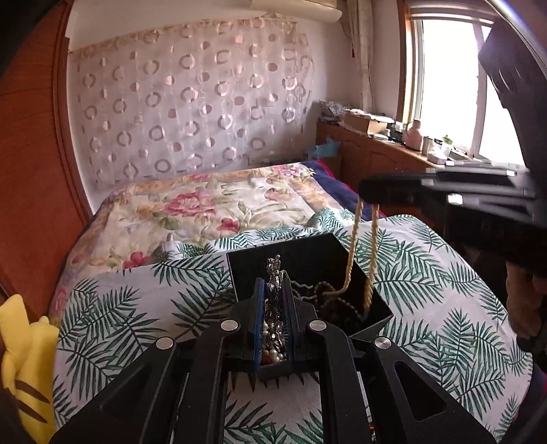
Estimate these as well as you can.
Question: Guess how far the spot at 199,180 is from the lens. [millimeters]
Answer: Approx. 1209 millimeters.

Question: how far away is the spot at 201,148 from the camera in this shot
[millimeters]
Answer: Approx. 1770 millimeters.

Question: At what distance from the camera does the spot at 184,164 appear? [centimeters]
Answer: Approx. 178.7 centimeters.

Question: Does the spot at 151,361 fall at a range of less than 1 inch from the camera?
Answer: No.

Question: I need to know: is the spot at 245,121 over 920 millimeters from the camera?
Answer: Yes.

